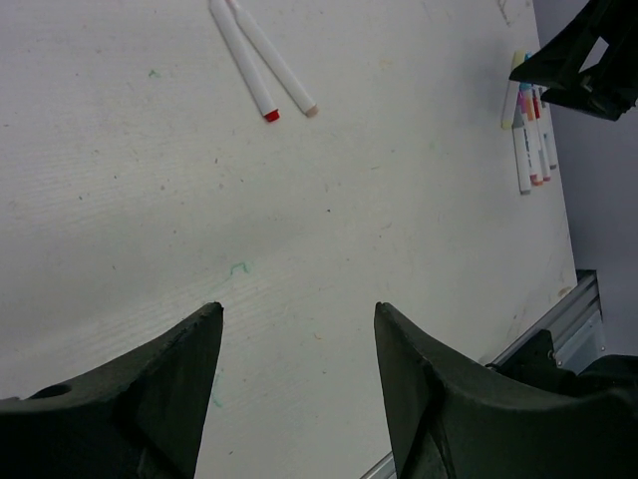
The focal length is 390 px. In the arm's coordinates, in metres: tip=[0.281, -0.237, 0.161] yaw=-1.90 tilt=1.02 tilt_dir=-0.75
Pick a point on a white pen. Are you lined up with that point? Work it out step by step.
White pen: pixel (246, 22)
Spot straight below the gripper: (189, 284)
Error right in the picture ≈ 0.035 m
Error up in the picture ≈ 0.198 m
Picture right, in the arm's axes = (cos(yaw), sin(yaw)) = (cos(-1.90), sin(-1.90)) = (-0.323, -0.946)
Picture up, in the arm's axes = (-sin(yaw), cos(yaw)) = (0.946, -0.323)
Move = error right · picture right + error up · picture up = 0.035 · (-0.323, -0.946) + 0.198 · (0.946, -0.323) = (0.176, -0.097) m
Goal = tip + move = (0.281, -0.237) + (0.176, -0.097) = (0.457, -0.334) m
Distance to move = √(0.176² + (-0.097)²) = 0.201 m
Lined up (within 0.02 m)? 0.201 ≥ 0.02, so no
